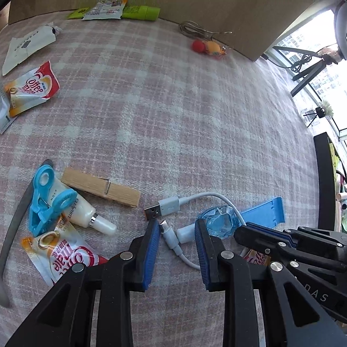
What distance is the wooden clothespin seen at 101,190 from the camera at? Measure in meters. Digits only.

0.104

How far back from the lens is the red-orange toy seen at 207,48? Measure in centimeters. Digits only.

18.6

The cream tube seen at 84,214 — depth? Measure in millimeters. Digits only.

97

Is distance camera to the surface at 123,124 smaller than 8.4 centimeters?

No

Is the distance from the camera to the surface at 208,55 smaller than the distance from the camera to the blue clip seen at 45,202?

No

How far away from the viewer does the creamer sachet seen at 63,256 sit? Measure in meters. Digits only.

0.083

